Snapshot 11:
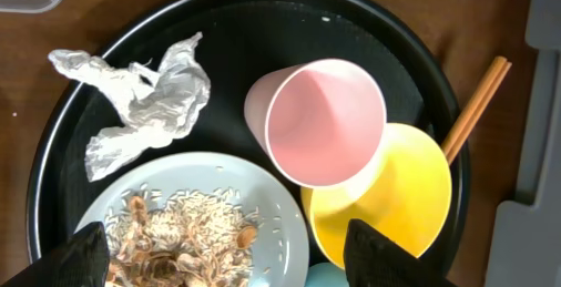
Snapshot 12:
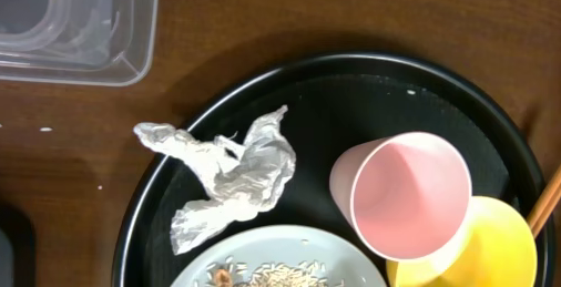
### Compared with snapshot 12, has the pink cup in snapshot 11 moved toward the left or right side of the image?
left

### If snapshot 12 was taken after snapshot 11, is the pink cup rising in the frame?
no

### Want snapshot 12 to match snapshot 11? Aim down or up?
down

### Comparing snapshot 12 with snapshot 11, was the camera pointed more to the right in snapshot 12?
no

